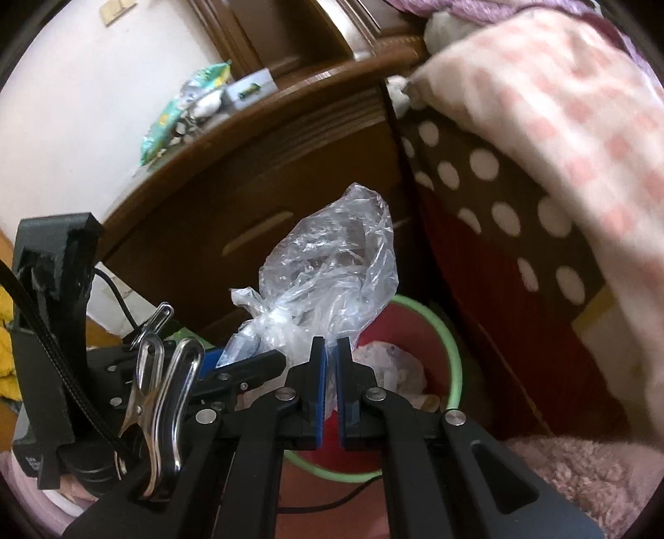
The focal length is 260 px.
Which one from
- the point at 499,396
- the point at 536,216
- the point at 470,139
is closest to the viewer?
the point at 536,216

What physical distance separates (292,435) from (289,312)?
0.10 meters

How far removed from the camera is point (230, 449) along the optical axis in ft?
0.20

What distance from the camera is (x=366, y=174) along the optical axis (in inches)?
10.83

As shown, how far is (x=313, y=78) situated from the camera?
15.8 centimetres

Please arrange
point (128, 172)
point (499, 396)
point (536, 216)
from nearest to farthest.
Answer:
1. point (536, 216)
2. point (499, 396)
3. point (128, 172)

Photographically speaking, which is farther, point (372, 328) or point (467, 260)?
point (372, 328)

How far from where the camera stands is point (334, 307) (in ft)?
0.49

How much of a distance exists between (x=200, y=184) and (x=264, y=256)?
0.412 ft

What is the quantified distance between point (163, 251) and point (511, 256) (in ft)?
1.17

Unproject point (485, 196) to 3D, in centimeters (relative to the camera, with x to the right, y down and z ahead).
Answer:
(13.2, -7.1, 18.2)

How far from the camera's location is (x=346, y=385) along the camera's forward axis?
83 mm

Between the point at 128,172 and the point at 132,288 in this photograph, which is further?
the point at 128,172

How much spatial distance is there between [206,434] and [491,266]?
0.26 meters

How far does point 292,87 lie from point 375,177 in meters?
0.15

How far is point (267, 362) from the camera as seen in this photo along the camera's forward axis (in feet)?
0.47

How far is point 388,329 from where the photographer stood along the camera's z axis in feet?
1.30

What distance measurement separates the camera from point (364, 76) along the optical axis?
0.17 metres

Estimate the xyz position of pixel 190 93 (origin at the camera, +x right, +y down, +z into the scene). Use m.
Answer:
(-0.212, -0.276, 0.258)

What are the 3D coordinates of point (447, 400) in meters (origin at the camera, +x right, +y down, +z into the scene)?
(0.122, 0.128, 0.228)

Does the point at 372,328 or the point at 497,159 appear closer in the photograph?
the point at 497,159

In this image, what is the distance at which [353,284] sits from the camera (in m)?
0.15

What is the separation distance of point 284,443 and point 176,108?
0.42m
